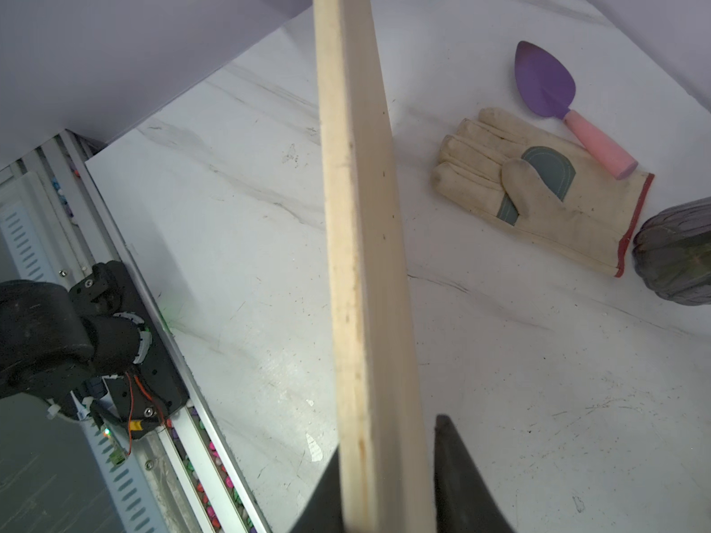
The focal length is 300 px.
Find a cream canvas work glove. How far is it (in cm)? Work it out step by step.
Location: (520, 176)
Opposite edges: (442, 143), (634, 226)
Size in pixels = √((634 - 442)² + (226 - 143)²) = 209 px
Physical size ≈ 24.7 cm
Depth = focal length × physical size / size in pixels = 300 × 24.7 / 209 = 35.5 cm
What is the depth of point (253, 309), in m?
0.371
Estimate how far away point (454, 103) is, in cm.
41.2
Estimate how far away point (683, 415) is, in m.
0.326
